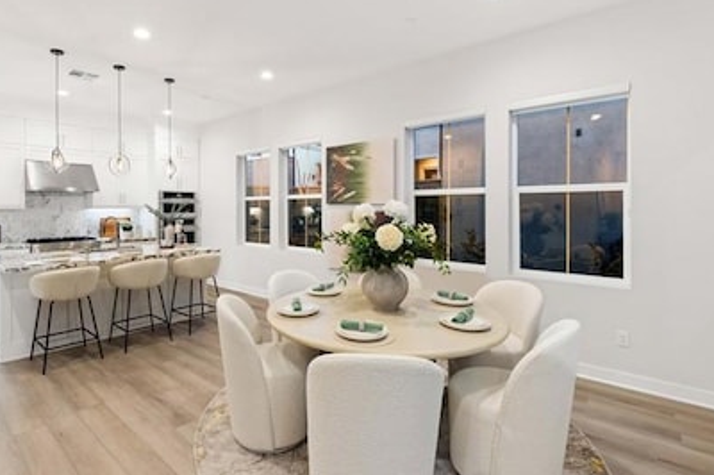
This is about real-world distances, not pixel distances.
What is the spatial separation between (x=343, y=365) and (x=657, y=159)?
116 inches

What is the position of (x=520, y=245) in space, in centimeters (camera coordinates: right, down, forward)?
(140, 5, 397)

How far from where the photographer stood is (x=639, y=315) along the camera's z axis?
3.42 m

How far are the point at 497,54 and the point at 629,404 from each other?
115 inches

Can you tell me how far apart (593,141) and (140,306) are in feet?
15.2

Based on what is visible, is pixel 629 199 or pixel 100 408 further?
pixel 629 199

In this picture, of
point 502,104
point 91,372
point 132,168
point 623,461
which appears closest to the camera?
point 623,461

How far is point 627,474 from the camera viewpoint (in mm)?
2409

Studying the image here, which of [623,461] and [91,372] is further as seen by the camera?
[91,372]

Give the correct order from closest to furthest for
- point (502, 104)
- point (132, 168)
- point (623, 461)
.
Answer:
point (623, 461), point (502, 104), point (132, 168)

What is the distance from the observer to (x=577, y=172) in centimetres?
366

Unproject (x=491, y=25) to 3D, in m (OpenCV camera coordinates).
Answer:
(1.09, -1.79, 3.60)

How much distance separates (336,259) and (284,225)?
5.35ft

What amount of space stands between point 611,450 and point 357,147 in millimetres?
3478

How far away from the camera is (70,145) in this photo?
5.64 metres

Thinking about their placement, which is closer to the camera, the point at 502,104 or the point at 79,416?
the point at 79,416

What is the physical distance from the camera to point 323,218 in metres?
5.28

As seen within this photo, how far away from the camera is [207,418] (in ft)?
8.78

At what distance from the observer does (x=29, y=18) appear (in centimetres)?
296

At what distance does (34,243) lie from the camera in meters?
5.31

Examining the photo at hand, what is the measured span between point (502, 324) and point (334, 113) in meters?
3.56

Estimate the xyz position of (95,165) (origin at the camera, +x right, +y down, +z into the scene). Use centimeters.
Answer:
(-409, -114, 601)

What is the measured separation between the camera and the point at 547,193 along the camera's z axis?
3813 millimetres
